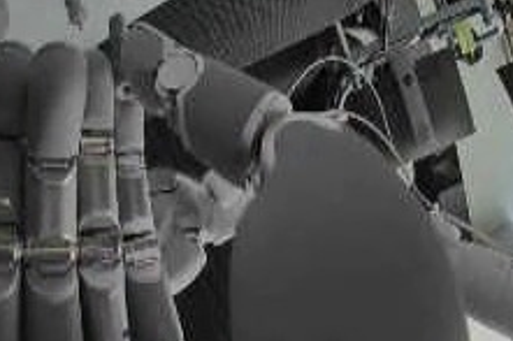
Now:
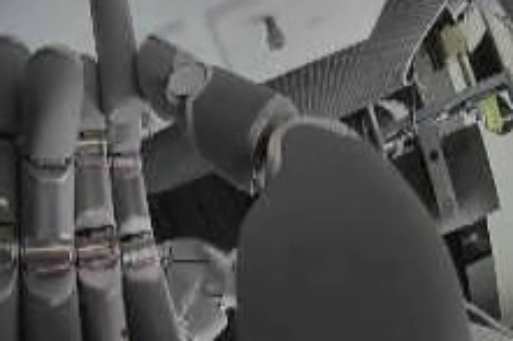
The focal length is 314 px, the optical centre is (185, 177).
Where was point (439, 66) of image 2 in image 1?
out of view
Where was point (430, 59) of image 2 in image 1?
out of view
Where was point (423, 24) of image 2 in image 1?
out of view
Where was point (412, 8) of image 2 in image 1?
out of view
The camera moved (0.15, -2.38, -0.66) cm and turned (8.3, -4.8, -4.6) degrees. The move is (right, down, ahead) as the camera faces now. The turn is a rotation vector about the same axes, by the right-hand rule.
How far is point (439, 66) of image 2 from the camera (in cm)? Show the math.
Match in image 1: out of view, so can't triangulate
Depth ≈ 110.6 cm
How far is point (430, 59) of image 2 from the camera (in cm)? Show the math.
Match in image 1: out of view, so can't triangulate
Depth ≈ 114.7 cm
